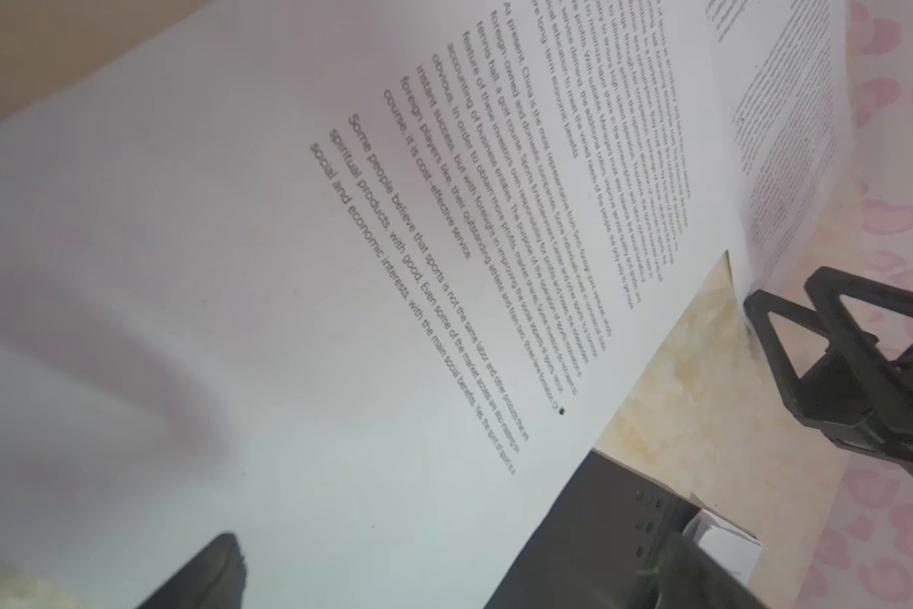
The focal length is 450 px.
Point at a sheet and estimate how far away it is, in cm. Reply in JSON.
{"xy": [292, 292], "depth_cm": 12.1}
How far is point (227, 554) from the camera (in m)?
0.089
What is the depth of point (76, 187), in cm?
9.0
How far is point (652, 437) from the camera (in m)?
0.274
